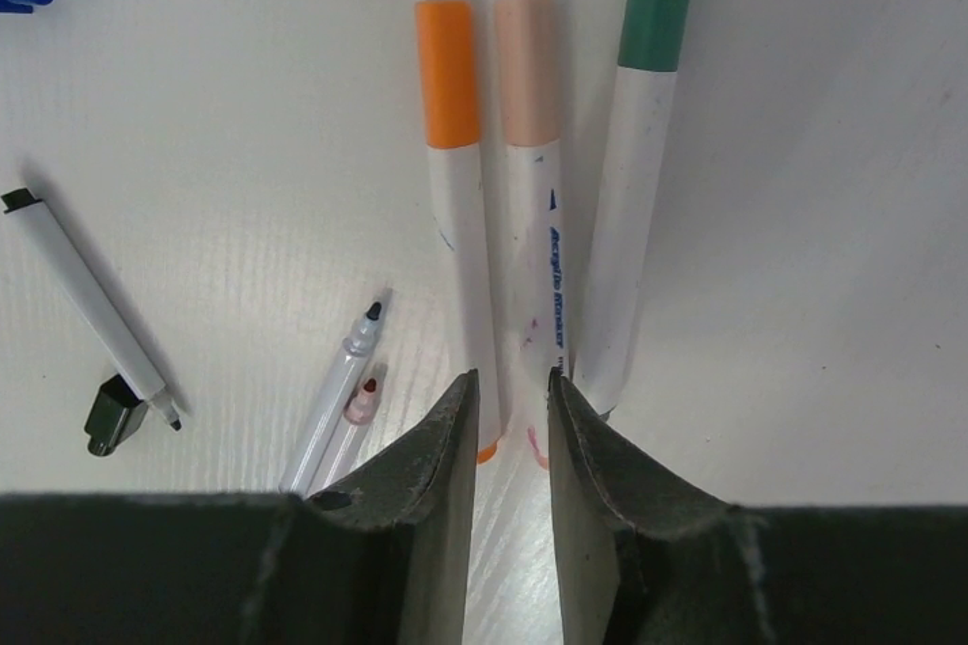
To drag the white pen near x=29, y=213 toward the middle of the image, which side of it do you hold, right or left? right
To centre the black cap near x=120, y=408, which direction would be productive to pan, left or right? left
